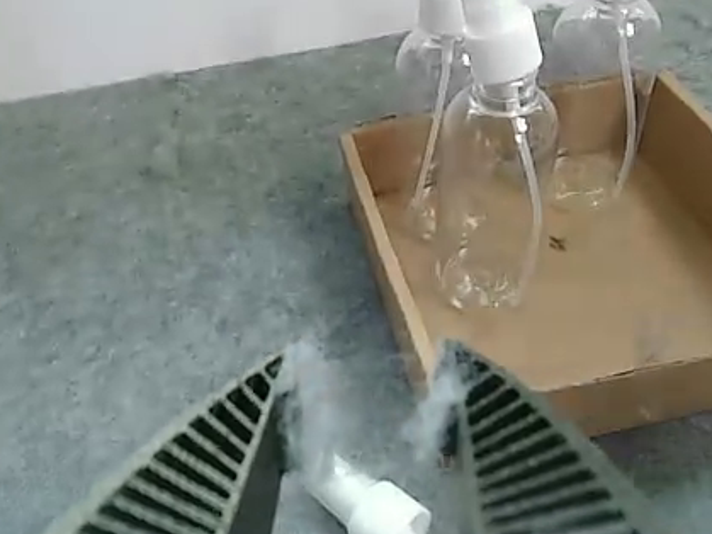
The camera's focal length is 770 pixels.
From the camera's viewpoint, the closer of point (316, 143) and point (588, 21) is point (588, 21).
